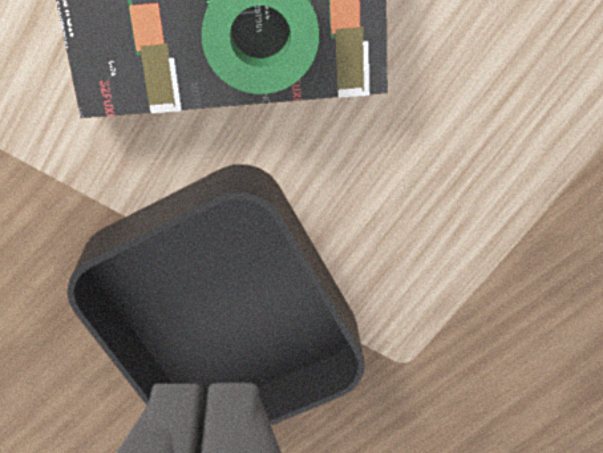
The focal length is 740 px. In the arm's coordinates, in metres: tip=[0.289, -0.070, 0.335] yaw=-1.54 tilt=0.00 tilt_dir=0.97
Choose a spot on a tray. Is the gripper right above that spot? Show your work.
Tray: pixel (219, 296)
Going straight down, the gripper lands at: (246, 30)
Error right in the image ≈ -0.022 m
Error up in the image ≈ -0.183 m
Image right, in the arm's axes = (cos(yaw), sin(yaw)) = (cos(-1.54), sin(-1.54)) = (0.031, -1.000)
Image up, in the arm's axes = (-sin(yaw), cos(yaw)) = (1.000, 0.031)
Move = error right * image right + error up * image up = -0.022 * (0.031, -1.000) + (-0.183) * (1.000, 0.031) = (-0.184, 0.016) m
New position = tip + move = (0.289, -0.070) + (-0.184, 0.016) = (0.105, -0.054) m
Distance to move = sqrt((-0.184)^2 + 0.016^2) = 0.185 m
Lined up (within 0.02 m)? 0.185 >= 0.02, so no
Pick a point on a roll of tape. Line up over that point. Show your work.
Roll of tape: pixel (274, 65)
Going straight down, the gripper lands at: (246, 30)
Error right in the image ≈ 0.015 m
Error up in the image ≈ -0.014 m
Image right, in the arm's axes = (cos(yaw), sin(yaw)) = (cos(-1.54), sin(-1.54)) = (0.031, -1.000)
Image up, in the arm's axes = (-sin(yaw), cos(yaw)) = (1.000, 0.031)
Move = error right * image right + error up * image up = 0.015 * (0.031, -1.000) + (-0.014) * (1.000, 0.031) = (-0.014, -0.015) m
New position = tip + move = (0.289, -0.070) + (-0.014, -0.015) = (0.275, -0.085) m
Distance to move = sqrt((-0.014)^2 + (-0.015)^2) = 0.021 m
Already lined up (within 0.02 m)? 0.021 >= 0.02, so no
